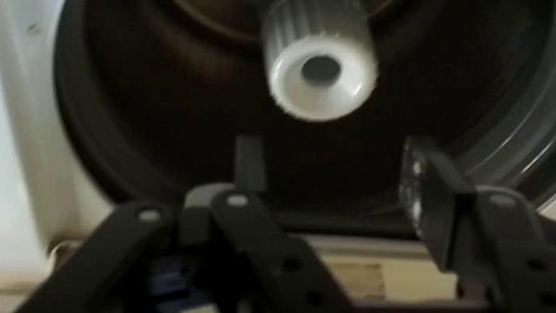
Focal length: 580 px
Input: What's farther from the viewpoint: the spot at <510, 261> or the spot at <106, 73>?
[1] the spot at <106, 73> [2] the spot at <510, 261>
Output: 1
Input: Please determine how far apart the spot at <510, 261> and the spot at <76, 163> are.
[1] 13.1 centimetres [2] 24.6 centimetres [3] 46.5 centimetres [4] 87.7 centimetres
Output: 3
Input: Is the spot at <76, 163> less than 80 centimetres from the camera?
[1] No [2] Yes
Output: 2
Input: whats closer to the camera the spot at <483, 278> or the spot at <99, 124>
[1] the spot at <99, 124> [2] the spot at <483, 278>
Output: 2
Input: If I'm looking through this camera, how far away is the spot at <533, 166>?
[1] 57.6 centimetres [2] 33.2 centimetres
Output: 1
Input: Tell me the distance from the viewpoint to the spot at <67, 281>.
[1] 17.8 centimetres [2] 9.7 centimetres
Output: 2
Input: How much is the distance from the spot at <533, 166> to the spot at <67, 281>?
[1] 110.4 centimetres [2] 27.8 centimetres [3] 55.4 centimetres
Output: 3
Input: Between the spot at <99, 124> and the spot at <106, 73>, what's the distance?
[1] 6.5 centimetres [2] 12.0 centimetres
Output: 1
